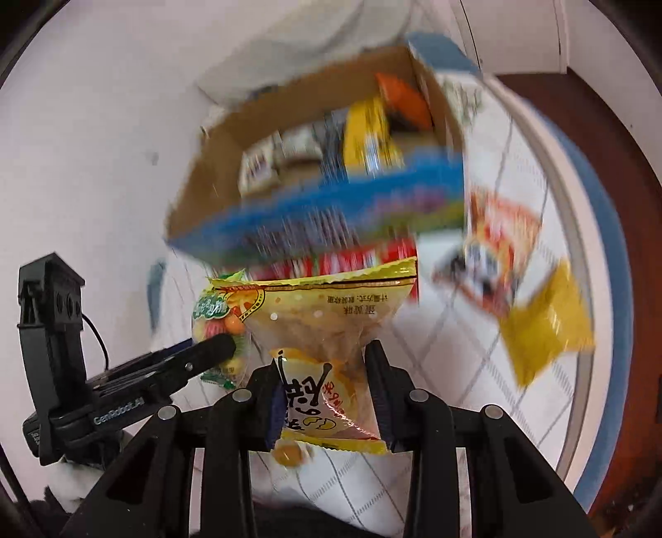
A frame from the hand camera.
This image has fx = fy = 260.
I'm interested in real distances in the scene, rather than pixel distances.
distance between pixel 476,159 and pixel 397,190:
0.151 m
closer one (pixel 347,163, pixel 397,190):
pixel 397,190
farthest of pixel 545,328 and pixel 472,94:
pixel 472,94
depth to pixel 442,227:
0.231 m
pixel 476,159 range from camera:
0.239 m
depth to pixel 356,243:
0.275 m
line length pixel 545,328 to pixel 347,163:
0.285 m
